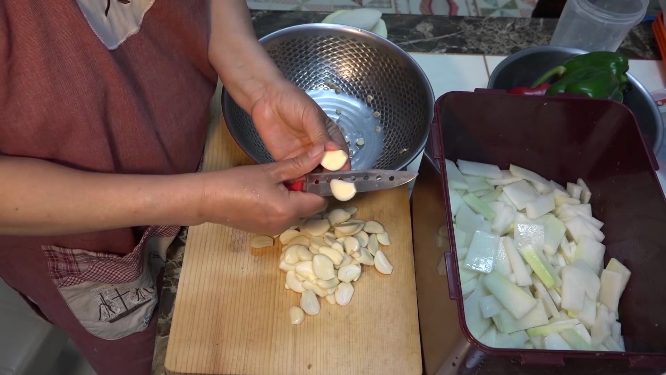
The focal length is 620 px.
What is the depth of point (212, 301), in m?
0.75
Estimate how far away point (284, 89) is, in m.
0.78
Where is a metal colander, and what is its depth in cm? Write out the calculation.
Position in the image: (350, 93)
Endpoints: (224, 93), (432, 115)
Span in pixels = sqrt((432 - 224)**2 + (115 - 93)**2) = 209 px
True span ~ 30.4 cm
Depth = focal length * true span / span in pixels = 620 * 30.4 / 209 = 90.2 cm
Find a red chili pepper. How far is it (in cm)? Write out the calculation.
Position in the image: (531, 90)
Endpoints: (507, 92), (549, 86)
Span in pixels = sqrt((549 - 507)**2 + (92 - 86)**2) = 42 px
True span ~ 6.2 cm
Depth = focal length * true span / span in pixels = 620 * 6.2 / 42 = 91.5 cm
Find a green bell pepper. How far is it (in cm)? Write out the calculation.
Position in the image: (588, 62)
Endpoints: (532, 85), (628, 60)
Span in pixels = sqrt((628 - 532)**2 + (85 - 60)**2) = 99 px
True span ~ 14.4 cm
Depth = focal length * true span / span in pixels = 620 * 14.4 / 99 = 90.2 cm
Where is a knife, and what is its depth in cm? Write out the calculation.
Position in the image: (355, 177)
Endpoints: (285, 185), (417, 173)
Span in pixels = sqrt((417 - 285)**2 + (185 - 173)**2) = 133 px
True span ~ 15.3 cm
Depth = focal length * true span / span in pixels = 620 * 15.3 / 133 = 71.3 cm
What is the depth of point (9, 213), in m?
0.61
